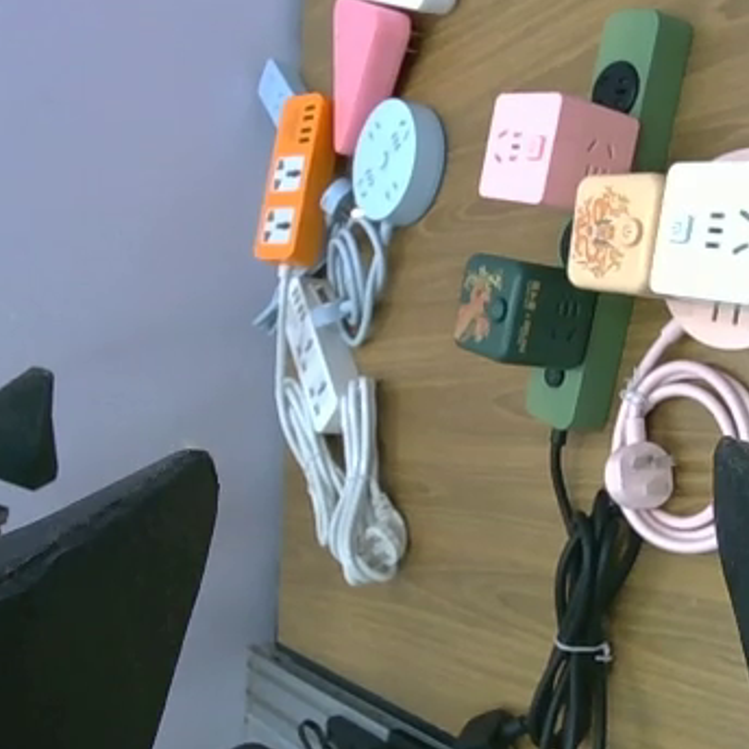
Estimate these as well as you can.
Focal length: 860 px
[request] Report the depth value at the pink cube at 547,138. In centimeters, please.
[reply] 44.6cm
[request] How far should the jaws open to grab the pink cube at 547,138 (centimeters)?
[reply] 5.6cm
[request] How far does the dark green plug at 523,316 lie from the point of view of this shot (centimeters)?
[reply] 46.2cm
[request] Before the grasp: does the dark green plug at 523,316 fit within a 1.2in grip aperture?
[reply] nope
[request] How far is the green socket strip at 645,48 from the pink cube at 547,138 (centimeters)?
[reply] 8.6cm
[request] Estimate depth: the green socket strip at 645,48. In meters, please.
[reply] 0.477m
